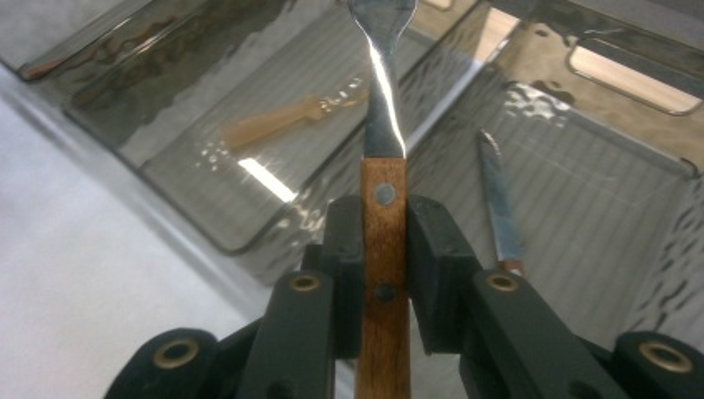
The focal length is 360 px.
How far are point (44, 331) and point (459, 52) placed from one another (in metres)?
0.338

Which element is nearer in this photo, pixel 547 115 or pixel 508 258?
pixel 508 258

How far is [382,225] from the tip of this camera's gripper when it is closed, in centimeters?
2.5

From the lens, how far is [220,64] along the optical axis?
28.8cm

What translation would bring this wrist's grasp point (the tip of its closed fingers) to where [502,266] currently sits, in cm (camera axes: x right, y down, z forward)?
(8.9, 3.7, 12.2)

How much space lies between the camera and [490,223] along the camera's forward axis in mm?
249

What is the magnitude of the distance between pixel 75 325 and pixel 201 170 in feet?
0.422

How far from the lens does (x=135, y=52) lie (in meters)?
0.255

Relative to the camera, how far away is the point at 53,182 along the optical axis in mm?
278

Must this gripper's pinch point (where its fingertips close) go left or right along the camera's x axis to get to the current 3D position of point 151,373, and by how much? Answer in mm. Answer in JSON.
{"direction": "left", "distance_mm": 37}

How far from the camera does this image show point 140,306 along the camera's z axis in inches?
9.18

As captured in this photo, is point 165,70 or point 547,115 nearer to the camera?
point 165,70

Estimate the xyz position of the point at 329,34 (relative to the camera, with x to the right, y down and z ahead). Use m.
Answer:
(-0.021, -0.155, 0.338)

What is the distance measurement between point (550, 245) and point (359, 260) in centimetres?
21.8

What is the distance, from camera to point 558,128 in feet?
0.922

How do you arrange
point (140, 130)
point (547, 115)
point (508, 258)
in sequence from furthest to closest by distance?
point (547, 115)
point (140, 130)
point (508, 258)

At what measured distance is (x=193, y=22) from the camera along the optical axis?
254 mm

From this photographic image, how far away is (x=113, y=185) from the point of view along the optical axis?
27.5 cm

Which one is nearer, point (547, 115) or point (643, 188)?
point (643, 188)

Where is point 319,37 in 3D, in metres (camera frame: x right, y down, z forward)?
(-0.030, -0.151, 0.336)

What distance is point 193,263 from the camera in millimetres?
245

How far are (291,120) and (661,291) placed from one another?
0.870 feet

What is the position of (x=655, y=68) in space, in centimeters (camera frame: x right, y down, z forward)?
(20.0, -8.6, 23.6)

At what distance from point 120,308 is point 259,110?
17.6 centimetres

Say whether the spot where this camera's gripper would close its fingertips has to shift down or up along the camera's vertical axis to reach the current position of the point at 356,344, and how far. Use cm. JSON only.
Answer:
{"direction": "down", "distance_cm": 2.2}

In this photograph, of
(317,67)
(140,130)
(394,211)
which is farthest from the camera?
(317,67)

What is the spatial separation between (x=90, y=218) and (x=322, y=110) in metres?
0.192
